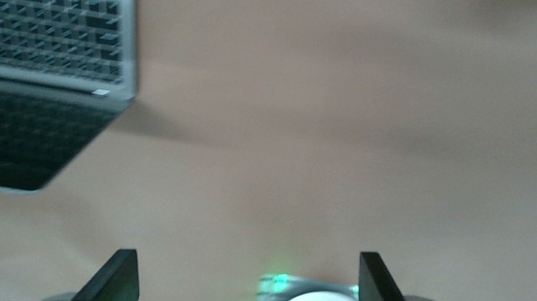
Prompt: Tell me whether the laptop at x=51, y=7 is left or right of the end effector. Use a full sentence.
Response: For alignment with the laptop at x=51, y=7, the direction of travel is left.

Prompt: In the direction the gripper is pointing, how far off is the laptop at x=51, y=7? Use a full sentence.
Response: Ignoring sideways offset, the laptop at x=51, y=7 is ahead of the fingertips along the tool axis by 27.5 centimeters.

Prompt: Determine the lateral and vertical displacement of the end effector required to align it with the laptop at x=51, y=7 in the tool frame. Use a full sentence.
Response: To line the gripper up with the laptop at x=51, y=7 in its own frame, it should move 23.9 centimeters to the left and 15.9 centimeters up.

